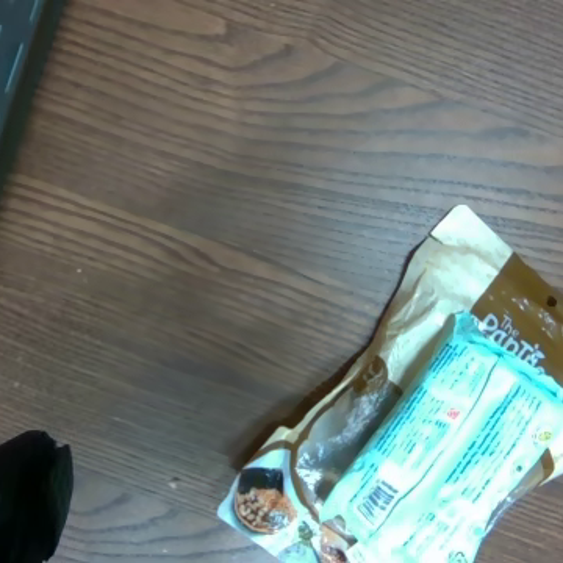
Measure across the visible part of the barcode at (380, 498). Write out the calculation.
Actual size: about 2.2 cm
Edge pixels: (366, 518), (390, 485)
Size in the image = sqrt((390 - 366)^2 + (518 - 485)^2) = 41 px
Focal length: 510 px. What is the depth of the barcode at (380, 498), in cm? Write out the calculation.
Distance = focal length * actual size / size in the image = 510 * 2.2 / 41 = 27.4 cm
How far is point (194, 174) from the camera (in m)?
0.29
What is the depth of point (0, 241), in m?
0.29
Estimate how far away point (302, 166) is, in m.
0.29
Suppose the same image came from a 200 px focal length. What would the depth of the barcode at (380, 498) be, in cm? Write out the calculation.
Distance = focal length * actual size / size in the image = 200 * 2.2 / 41 = 10.7 cm
